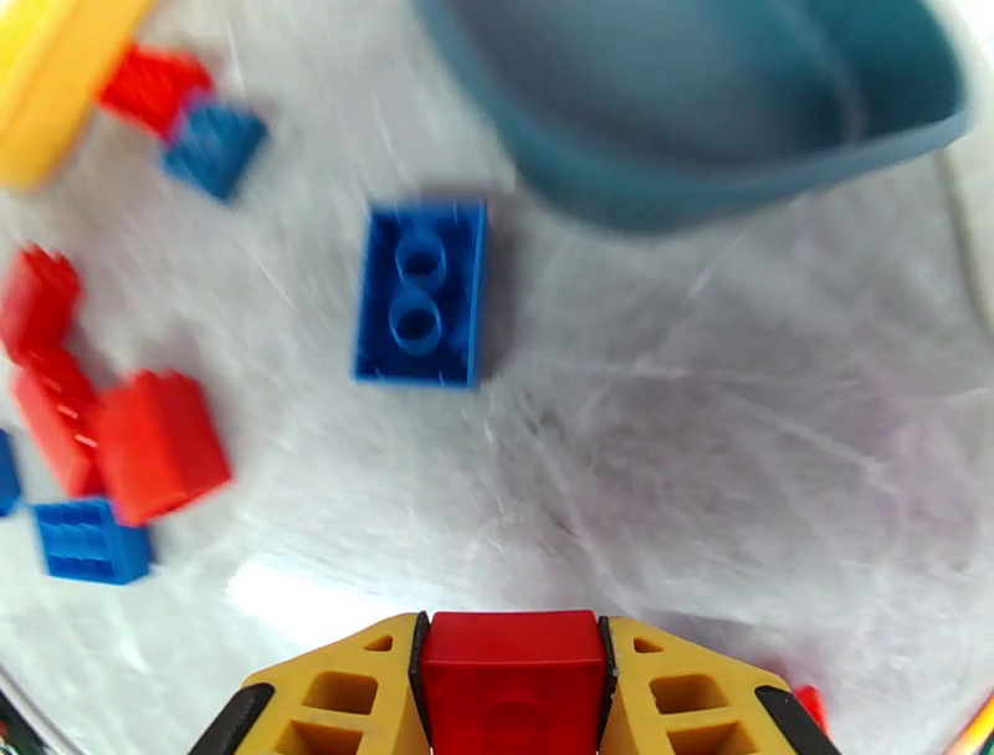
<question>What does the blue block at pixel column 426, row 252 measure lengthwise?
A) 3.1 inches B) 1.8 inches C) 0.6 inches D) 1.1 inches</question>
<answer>B)</answer>
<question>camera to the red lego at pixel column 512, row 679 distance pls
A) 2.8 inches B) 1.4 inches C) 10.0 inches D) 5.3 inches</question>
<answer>A)</answer>
